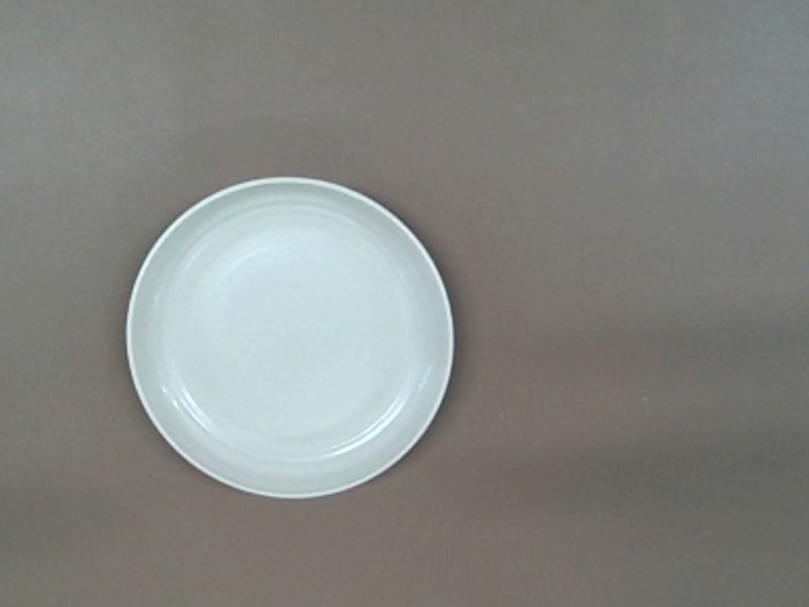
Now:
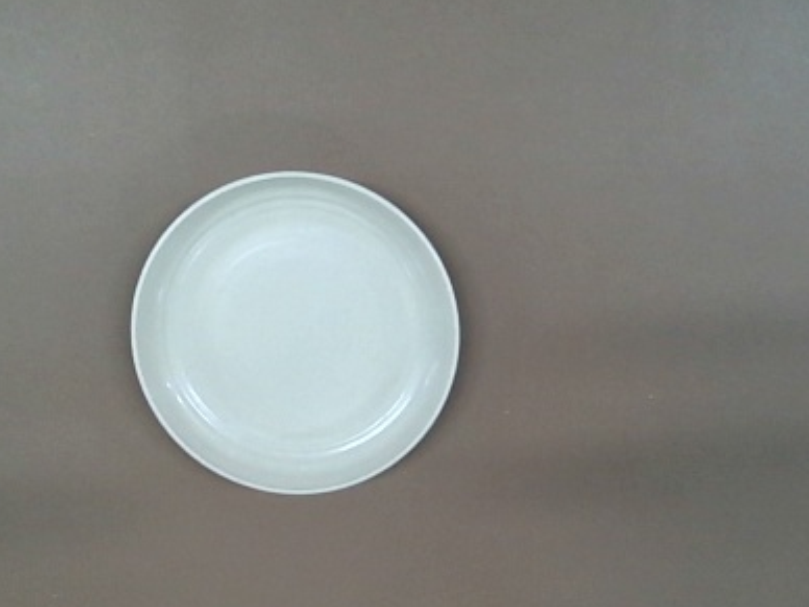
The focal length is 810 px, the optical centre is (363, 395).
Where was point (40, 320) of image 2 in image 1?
[37, 325]
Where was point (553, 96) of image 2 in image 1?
[546, 102]
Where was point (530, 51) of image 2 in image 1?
[523, 56]
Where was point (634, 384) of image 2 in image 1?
[628, 387]
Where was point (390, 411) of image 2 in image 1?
[386, 415]
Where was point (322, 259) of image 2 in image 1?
[317, 264]
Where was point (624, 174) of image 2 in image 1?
[617, 178]
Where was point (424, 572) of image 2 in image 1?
[420, 575]
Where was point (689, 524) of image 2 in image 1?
[683, 526]
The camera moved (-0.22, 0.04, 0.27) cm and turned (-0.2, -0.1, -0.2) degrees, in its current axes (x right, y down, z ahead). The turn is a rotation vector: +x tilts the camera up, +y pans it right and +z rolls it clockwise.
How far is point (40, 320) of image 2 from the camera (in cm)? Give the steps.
In image 1: (37, 325)
Lens distortion: small
Without the rotation = (37, 325) rotated by (0.2, 0.1, 0.2) degrees = (39, 321)
Shift in x = 39 - 40 = -1 px, too small to triangulate
Depth: about 51.0 cm
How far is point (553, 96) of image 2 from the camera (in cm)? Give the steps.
In image 1: (546, 102)
Lens distortion: small
Without the rotation = (546, 102) rotated by (0.2, 0.1, 0.2) degrees = (549, 99)
Shift in x = 549 - 553 = -4 px, too small to triangulate
Depth: about 47.2 cm
